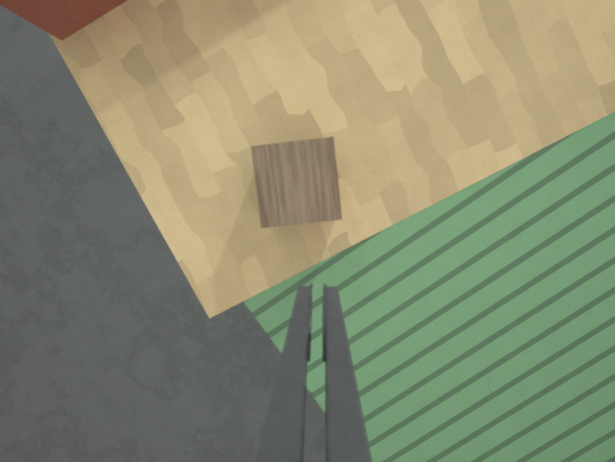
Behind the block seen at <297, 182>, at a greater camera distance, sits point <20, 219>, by 68.2 cm.
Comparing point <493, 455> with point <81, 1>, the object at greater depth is point <493, 455>.
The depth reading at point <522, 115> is 22.7 cm.
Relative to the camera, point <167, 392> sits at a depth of 91.5 cm.
